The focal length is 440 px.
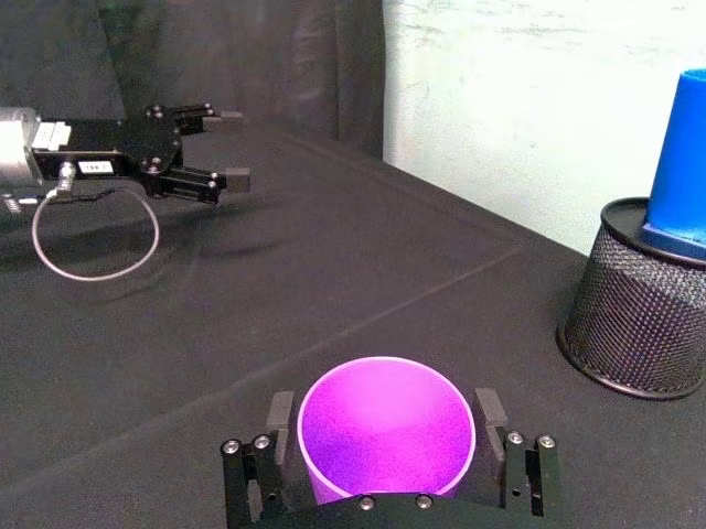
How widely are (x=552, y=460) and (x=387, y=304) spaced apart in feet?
0.718

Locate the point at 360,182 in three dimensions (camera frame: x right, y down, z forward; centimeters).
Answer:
(1.0, -10.8, 56.7)

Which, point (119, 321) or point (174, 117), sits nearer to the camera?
point (119, 321)

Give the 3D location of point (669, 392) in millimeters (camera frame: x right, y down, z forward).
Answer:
(193, 78, 262)

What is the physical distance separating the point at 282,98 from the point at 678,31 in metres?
0.616

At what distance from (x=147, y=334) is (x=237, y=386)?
9.1cm

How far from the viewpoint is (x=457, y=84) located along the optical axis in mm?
832

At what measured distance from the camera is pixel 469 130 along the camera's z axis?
2.761ft

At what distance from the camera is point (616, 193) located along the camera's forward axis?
24.95 inches

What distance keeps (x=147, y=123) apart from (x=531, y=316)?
337mm

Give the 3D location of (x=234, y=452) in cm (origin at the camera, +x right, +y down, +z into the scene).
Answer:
(-3.7, 5.9, 13.7)

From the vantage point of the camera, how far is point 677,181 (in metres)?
0.235

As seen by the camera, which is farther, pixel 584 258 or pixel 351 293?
pixel 584 258

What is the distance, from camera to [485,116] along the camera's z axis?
796 millimetres

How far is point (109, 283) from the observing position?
0.369 metres

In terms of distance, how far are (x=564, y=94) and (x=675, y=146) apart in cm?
49.2

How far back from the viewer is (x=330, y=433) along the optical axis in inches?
6.46

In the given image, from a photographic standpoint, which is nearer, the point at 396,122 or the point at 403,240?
the point at 403,240

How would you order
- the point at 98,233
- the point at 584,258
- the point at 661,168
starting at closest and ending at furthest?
the point at 661,168 → the point at 584,258 → the point at 98,233

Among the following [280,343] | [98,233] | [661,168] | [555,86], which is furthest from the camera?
[555,86]

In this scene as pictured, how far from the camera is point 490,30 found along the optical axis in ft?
2.407

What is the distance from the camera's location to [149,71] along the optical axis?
71.5 centimetres

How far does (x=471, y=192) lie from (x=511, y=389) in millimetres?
668
